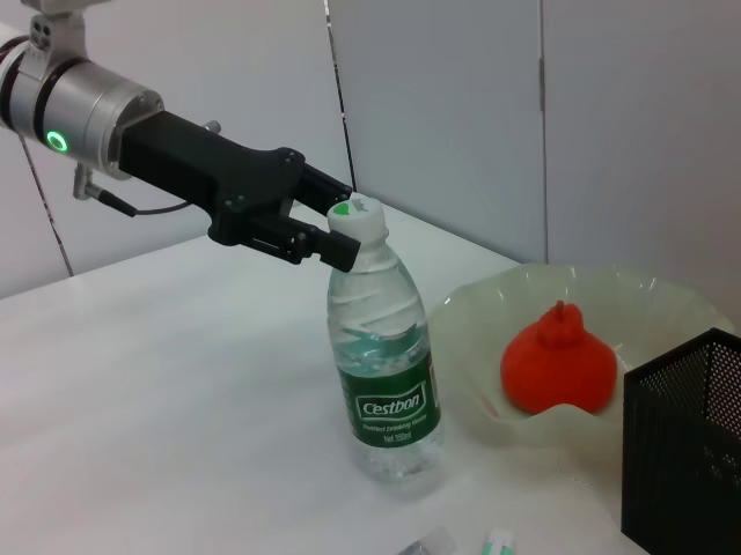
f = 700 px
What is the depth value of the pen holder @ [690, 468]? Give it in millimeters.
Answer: Its depth is about 342 millimeters.
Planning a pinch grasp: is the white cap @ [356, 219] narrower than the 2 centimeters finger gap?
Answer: no
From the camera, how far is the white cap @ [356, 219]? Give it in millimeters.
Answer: It's roughly 397 millimeters from the lens.
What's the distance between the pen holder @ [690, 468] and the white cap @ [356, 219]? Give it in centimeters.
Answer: roughly 21 centimeters
